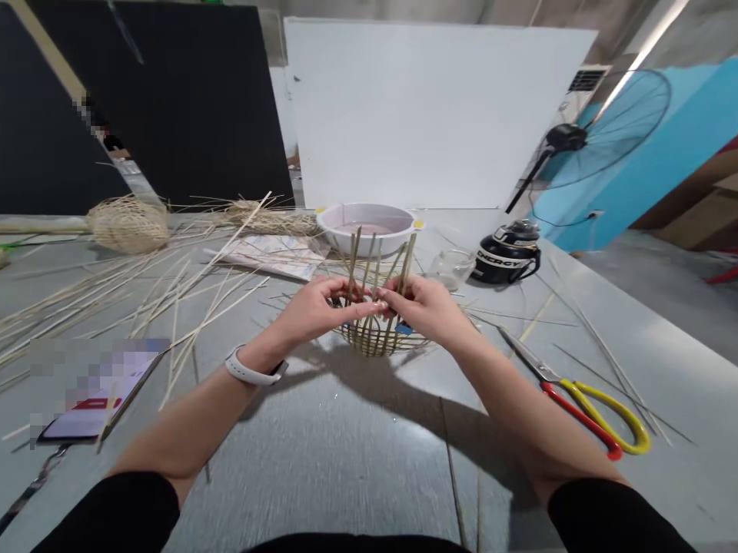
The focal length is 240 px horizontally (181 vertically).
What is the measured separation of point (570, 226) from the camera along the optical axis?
7.604 ft

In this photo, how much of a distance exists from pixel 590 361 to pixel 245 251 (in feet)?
2.692

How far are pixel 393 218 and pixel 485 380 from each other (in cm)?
64.5

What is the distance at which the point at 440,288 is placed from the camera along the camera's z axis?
0.264m

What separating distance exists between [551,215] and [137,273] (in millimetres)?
2661

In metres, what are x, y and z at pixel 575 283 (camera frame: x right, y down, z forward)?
(0.509, 0.021, 0.644)

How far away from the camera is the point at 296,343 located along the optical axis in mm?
242

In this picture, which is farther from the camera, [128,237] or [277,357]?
[128,237]

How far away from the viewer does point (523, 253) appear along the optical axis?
0.535 metres

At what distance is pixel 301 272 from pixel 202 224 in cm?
46.4

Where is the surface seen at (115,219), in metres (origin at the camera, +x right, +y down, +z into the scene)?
(-0.591, -0.174, 0.509)

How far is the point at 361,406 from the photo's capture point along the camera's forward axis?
1.122 ft

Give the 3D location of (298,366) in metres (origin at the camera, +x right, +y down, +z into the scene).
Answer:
(-0.116, 0.191, 0.383)

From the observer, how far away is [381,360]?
402 mm

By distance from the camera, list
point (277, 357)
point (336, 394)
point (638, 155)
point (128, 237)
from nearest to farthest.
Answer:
point (277, 357), point (336, 394), point (128, 237), point (638, 155)

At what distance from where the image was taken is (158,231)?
0.589 metres

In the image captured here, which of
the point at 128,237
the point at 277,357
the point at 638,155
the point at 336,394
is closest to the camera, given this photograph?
the point at 277,357

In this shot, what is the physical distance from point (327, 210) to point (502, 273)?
51.7 cm

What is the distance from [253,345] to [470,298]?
467 millimetres

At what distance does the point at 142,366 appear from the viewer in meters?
0.347

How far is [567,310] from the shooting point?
1.818 ft

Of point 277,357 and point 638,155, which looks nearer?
point 277,357
